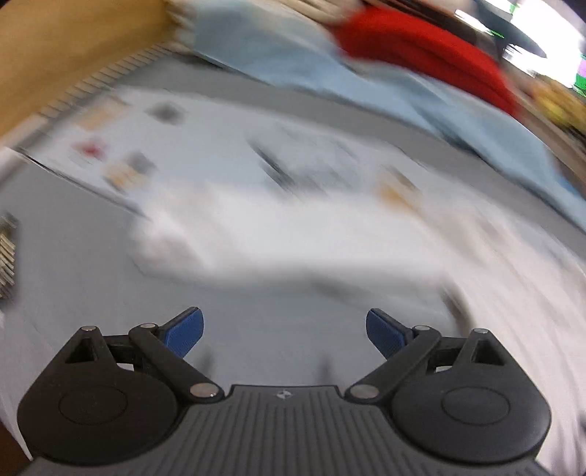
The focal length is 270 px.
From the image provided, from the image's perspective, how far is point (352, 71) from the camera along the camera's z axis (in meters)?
0.610

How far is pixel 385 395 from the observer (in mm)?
58

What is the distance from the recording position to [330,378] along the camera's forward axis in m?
0.245

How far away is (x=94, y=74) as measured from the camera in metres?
0.537

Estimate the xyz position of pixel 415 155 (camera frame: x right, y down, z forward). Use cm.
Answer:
(26.5, -17.9, 48.9)

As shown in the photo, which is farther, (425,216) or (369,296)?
(425,216)

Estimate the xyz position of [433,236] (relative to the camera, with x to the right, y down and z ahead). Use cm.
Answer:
(22.4, -1.1, 36.9)

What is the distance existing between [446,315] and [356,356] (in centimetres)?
13.7

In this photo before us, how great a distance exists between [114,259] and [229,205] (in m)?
0.166

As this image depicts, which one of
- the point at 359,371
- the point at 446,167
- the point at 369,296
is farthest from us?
the point at 446,167

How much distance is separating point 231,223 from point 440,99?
1.974 feet

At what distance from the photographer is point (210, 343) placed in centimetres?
25.2

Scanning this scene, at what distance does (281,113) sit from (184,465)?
21.92 inches

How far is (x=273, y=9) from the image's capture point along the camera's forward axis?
1.620 feet

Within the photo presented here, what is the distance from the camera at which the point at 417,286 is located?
0.317 meters

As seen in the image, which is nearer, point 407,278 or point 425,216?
point 407,278

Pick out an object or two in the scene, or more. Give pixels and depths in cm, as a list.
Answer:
- pale printed cloth (204, 146): 41.7 cm

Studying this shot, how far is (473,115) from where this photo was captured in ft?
1.704
